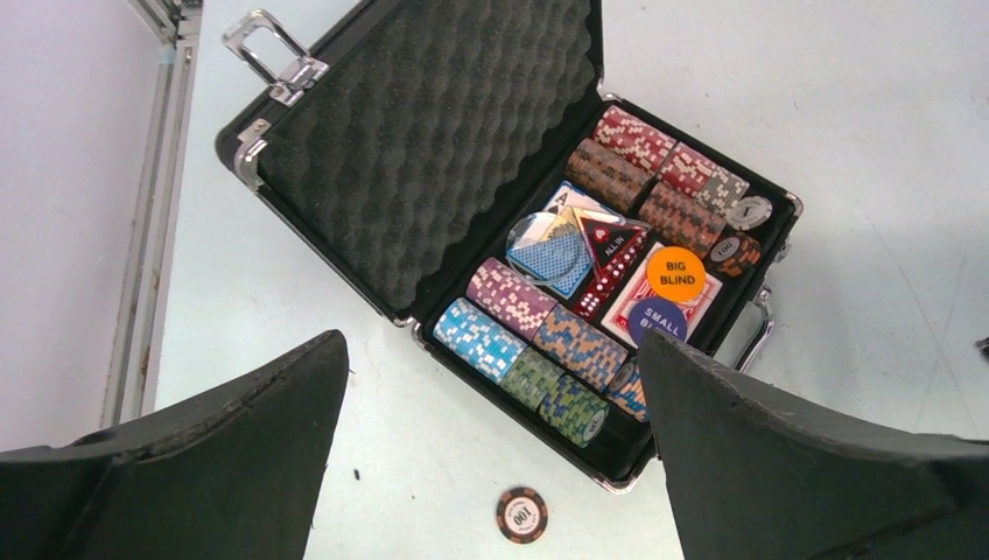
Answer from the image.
Must the end effector translate rightward to align with the orange BIG BLIND button @ <674, 273>? Return a boolean. true
how far ahead along the gripper direction is the orange BIG BLIND button @ <674, 273>
Roughly is fine. Tell me briefly. Approx. 19 centimeters.
